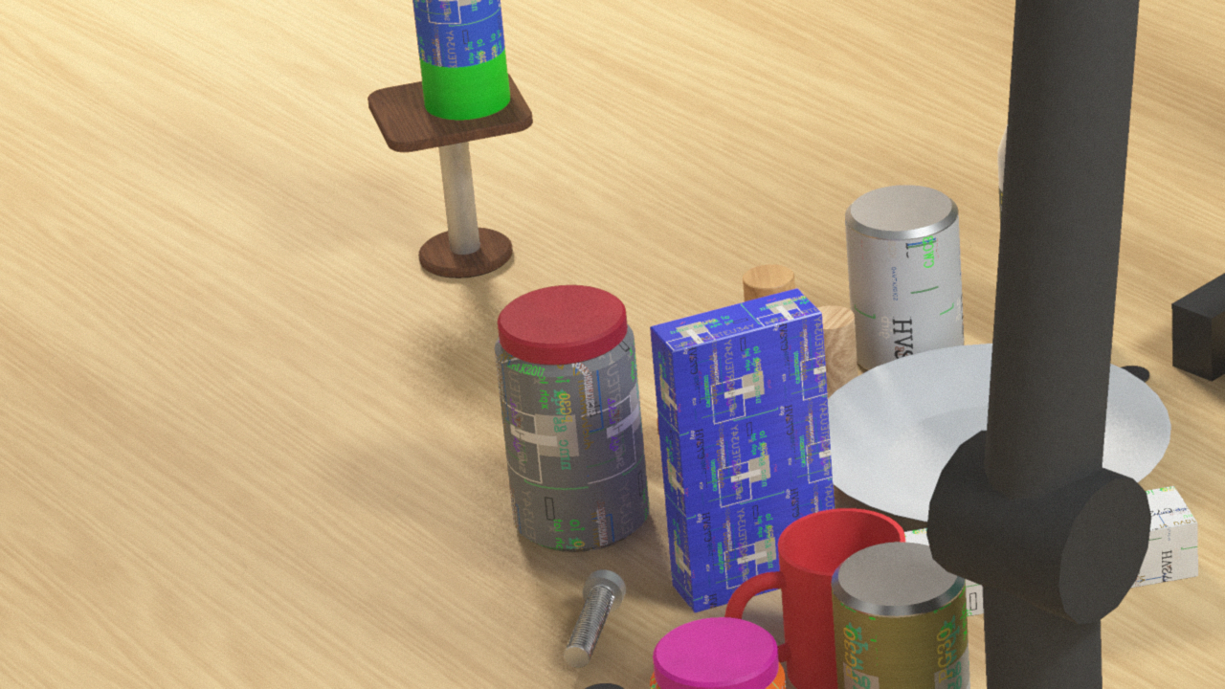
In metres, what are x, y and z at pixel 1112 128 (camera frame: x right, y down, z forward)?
(0.250, -0.108, 1.961)

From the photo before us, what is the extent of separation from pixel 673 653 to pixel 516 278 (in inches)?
26.08

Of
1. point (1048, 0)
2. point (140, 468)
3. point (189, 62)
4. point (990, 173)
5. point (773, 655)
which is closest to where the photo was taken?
point (1048, 0)

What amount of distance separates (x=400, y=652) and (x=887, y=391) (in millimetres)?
393

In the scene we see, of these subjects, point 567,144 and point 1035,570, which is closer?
point 1035,570

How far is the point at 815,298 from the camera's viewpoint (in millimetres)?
2694

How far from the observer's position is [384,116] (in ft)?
8.939

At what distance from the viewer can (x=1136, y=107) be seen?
291.4 cm

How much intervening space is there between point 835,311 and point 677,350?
0.317 meters

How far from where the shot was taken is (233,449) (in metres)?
2.576

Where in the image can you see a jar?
(571, 418)

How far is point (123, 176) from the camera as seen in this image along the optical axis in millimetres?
2952

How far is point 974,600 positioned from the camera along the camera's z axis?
2.323 m

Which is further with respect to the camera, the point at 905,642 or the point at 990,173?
the point at 990,173

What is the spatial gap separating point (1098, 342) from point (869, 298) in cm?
56.2

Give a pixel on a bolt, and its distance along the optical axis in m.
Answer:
(593, 615), 2.327 m

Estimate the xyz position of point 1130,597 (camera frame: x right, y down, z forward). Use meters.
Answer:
(0.308, 0.150, 2.332)

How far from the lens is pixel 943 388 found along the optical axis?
8.361ft

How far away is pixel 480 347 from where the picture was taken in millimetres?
2670
